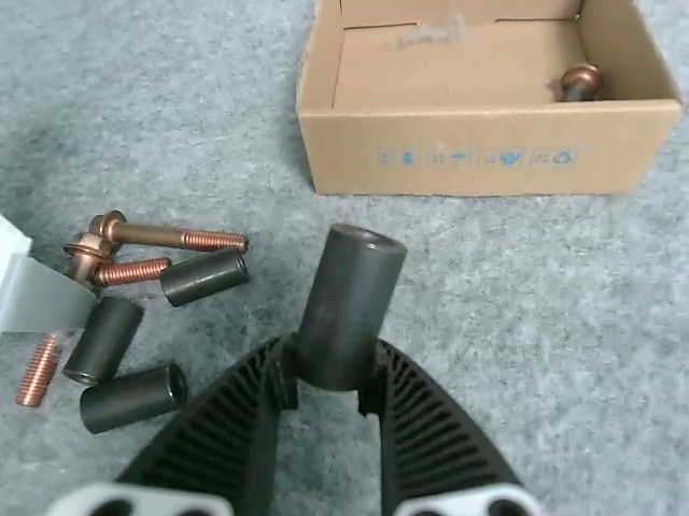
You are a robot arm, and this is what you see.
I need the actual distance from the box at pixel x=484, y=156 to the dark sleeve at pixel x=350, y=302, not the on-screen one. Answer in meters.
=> Roughly 0.13 meters.
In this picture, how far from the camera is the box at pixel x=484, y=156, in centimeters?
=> 21 centimeters.
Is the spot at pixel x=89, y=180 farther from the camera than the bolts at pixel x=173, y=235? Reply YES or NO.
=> YES
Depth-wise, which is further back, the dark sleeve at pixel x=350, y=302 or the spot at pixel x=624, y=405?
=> It's the spot at pixel x=624, y=405.
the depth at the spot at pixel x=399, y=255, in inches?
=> 5 inches, roughly.
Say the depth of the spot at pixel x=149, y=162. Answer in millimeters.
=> It's roughly 271 millimeters from the lens.
